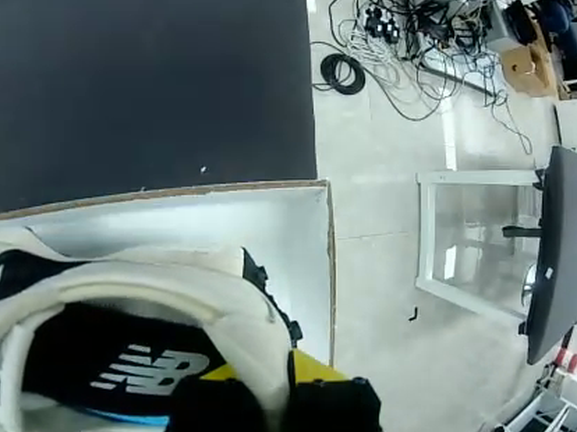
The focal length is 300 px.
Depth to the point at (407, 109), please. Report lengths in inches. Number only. 49.9
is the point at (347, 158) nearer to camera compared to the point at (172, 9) no
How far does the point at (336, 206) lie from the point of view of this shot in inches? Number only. 46.7
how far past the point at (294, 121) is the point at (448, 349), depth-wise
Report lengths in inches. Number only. 47.6
